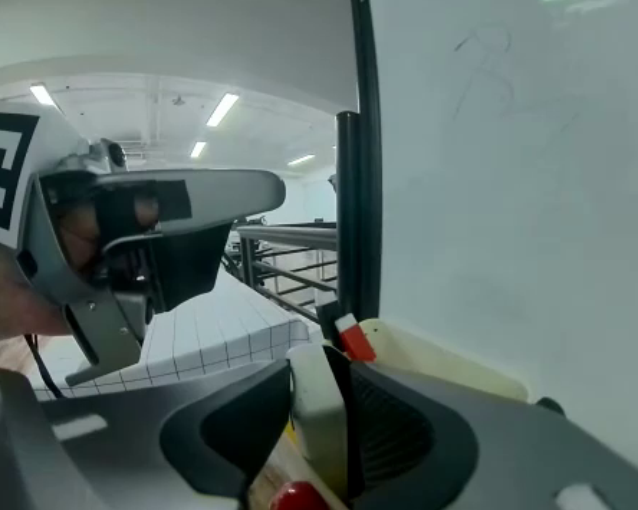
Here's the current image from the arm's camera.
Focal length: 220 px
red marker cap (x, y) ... (357, 341)
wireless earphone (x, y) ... Not in the image
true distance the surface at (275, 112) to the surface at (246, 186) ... 432.3 centimeters
